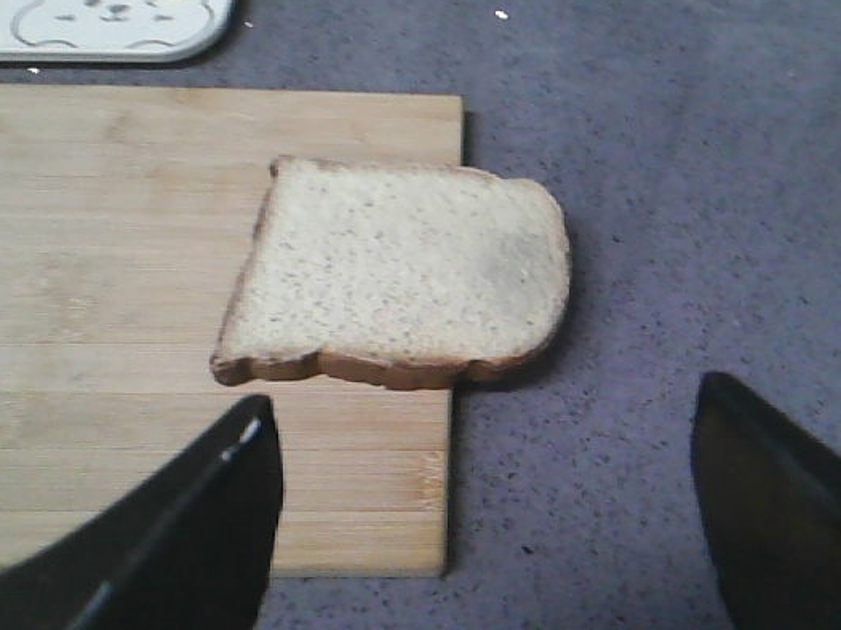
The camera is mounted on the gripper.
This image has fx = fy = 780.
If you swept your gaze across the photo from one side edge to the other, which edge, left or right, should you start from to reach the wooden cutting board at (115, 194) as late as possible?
right
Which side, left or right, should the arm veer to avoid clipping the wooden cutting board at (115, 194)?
right
